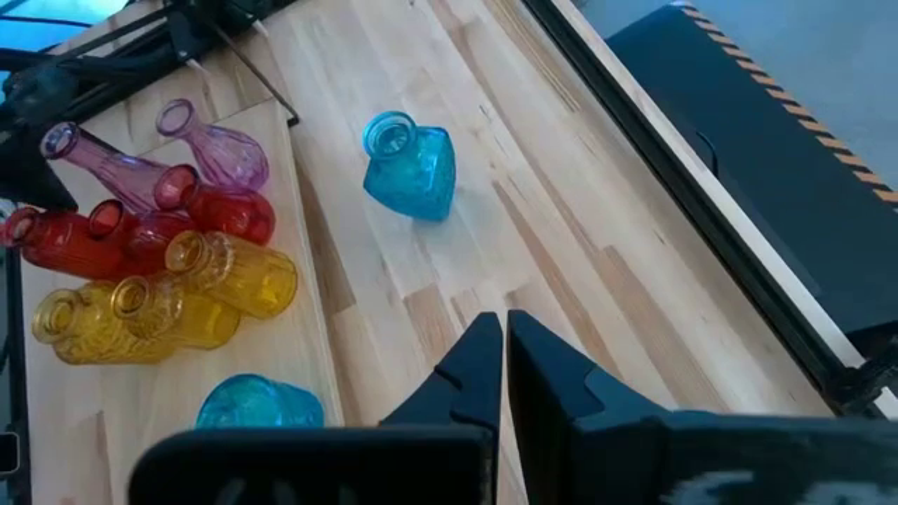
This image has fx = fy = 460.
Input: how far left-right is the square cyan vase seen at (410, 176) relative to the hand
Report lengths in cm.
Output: Left 5 centimeters.
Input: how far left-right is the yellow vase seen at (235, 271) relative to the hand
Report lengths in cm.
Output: Left 19 centimeters.
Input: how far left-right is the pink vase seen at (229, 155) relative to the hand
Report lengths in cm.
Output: Left 23 centimeters.
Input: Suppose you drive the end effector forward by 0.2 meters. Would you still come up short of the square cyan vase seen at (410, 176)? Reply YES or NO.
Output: YES.
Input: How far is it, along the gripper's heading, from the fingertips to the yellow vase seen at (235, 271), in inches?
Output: 9 inches.
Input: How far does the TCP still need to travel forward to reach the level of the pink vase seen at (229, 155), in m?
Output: 0.35 meters.
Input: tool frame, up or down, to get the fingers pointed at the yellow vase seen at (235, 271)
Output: Down.
